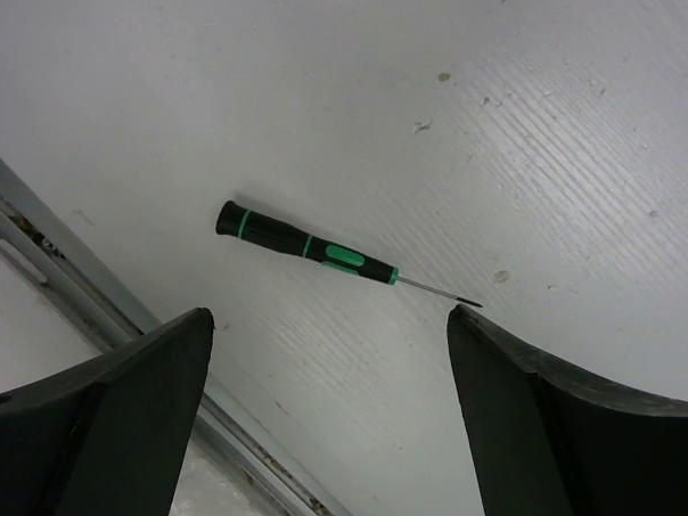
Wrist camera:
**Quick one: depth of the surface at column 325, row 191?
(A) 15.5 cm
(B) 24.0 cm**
B

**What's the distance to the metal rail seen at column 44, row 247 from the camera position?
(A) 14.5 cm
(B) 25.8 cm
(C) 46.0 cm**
B

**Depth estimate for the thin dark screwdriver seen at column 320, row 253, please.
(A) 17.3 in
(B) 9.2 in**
B

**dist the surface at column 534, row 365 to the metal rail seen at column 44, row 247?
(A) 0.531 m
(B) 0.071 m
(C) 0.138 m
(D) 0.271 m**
D

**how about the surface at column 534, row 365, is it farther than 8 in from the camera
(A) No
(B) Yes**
A

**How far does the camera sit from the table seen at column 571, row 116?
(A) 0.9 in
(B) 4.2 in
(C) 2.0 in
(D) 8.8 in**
D

